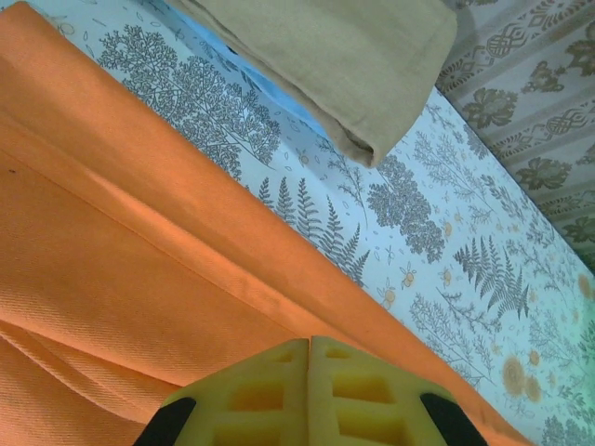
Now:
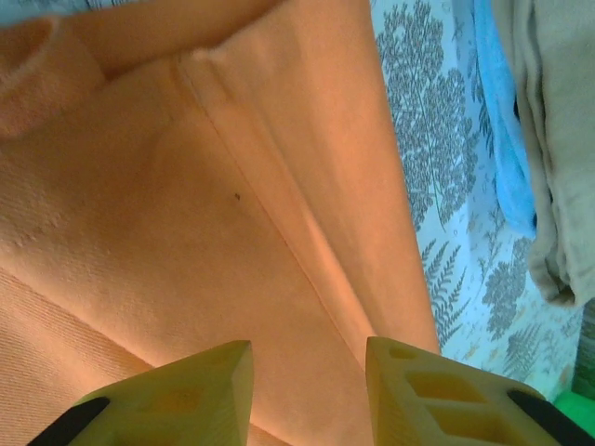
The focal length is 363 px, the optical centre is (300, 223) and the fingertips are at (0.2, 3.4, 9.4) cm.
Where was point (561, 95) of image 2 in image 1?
[233, 20]
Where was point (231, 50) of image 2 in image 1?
out of view
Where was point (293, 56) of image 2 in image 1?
[5, 68]
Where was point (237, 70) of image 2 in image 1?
out of view
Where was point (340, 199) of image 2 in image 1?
[118, 156]
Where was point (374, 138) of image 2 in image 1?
[116, 104]
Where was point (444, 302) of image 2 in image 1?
[326, 232]
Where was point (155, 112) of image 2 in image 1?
out of view
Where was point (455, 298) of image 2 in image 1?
[337, 226]
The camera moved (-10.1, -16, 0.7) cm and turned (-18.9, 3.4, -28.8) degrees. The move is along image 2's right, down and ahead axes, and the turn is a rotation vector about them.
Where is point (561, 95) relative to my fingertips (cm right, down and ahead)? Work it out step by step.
In image 1: (233, 20)
Lens distortion: small
With the camera's turn undone = (233, 20) rotated by (18.9, -3.4, 28.8) degrees = (364, -196)
Disparity in y = -196 - 95 = -291 px
Pixels from centre = -196 - 223 = -419 px
Depth = (focal length × move down - pixels from centre × move ahead) / disparity = (363 × (-16) - (-419) × 0.7) / (-291) = (-5808 - (-293.3)) / (-291) = -5514.7 / (-291) = 19.0 cm
Right of the camera ≈ 13.8 cm
Down from the camera ≈ -6.8 cm
From the fingertips = (right, down, depth) - fingertips = (13.8, -6.8, 19.0) - (0.2, 3.4, 9.4) = (13.6, -10.2, 9.6) cm
Between the fingers? no
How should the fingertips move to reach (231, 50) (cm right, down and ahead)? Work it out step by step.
In image 1: out of view, so can't triangulate
Depth by eye ≈ 12.7 cm
Right of the camera = (x - centre x) × depth / focal length = (231 - 300) × 12.7 / 363 = -2.4 cm
Down from the camera = (y - centre y) × depth / focal length = (50 - 223) × 12.7 / 363 = -6.1 cm
From the fingertips = (right, down, depth) - fingertips = (-2.4, -6.1, 12.7) - (0.2, 3.4, 9.4) = (-2.6, -9.5, 3.3) cm
Between the fingers? no
